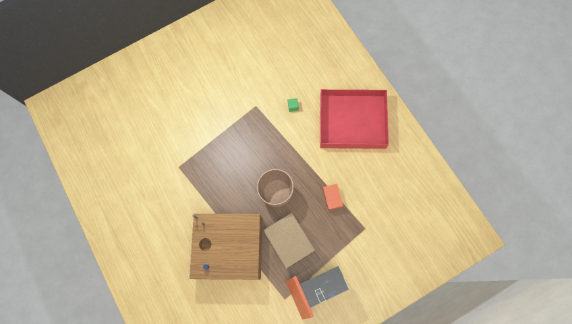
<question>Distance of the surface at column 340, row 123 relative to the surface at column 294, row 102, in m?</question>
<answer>around 0.139 m</answer>
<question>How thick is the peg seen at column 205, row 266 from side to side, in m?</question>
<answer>around 0.012 m</answer>
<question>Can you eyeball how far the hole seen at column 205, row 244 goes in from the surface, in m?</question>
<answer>around 0.029 m</answer>
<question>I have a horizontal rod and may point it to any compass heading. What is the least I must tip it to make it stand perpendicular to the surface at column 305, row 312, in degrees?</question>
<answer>around 17°</answer>
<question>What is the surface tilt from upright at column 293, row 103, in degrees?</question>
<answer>around 89°</answer>
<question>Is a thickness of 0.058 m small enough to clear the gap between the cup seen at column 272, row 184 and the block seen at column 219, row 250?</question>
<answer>nope</answer>
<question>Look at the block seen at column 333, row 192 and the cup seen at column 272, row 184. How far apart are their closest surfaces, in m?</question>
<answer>around 0.078 m</answer>
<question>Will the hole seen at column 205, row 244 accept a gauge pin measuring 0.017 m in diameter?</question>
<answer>yep</answer>
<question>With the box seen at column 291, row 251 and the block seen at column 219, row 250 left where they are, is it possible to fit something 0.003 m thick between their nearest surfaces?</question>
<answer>yep</answer>
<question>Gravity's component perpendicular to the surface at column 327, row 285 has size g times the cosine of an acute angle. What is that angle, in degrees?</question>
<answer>around 0°</answer>
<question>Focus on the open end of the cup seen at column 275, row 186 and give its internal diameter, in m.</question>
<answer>around 0.086 m</answer>
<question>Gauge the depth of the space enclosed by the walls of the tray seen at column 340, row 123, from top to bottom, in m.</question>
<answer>around 0.039 m</answer>
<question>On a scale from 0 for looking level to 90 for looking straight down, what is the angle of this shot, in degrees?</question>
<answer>around 75°</answer>
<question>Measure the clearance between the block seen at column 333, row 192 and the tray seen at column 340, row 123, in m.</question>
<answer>around 0.104 m</answer>
